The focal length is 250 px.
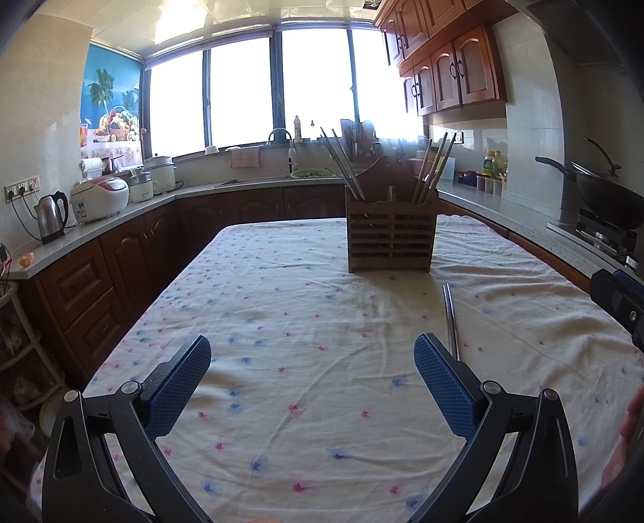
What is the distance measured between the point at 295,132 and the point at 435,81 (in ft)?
3.638

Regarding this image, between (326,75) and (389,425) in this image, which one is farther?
(326,75)

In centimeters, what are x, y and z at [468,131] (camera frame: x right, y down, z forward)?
(108.4, -90.5, 126.3)

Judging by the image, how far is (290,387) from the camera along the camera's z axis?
0.646 feet

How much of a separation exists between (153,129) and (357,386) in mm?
2633

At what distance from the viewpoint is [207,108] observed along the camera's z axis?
1.759m

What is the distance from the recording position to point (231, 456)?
0.435ft

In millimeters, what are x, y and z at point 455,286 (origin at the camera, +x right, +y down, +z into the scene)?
(220, 34, 330)

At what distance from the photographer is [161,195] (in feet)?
4.889

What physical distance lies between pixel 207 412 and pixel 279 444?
68 millimetres

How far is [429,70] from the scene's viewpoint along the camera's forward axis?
3.608 ft

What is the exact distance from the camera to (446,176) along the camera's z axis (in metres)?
1.214

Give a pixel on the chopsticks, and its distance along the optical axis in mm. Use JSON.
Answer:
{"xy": [450, 317], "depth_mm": 266}

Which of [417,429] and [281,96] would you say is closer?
[417,429]

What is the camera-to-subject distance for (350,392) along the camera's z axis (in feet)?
0.620

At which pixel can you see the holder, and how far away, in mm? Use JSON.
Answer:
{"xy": [390, 237], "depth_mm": 369}

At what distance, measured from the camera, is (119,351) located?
22.2cm

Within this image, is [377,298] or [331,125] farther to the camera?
[331,125]

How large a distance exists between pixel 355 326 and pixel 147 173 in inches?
65.97
